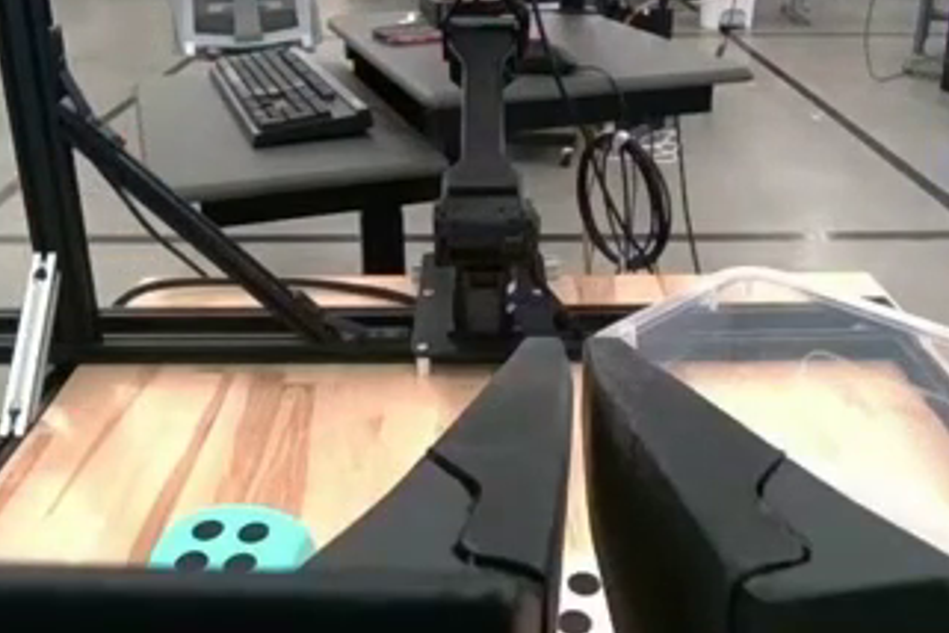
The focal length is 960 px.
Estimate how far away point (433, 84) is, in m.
1.191
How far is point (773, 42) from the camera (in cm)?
577.8
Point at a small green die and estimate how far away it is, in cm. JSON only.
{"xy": [240, 536], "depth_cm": 51.7}
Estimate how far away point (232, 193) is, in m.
1.081
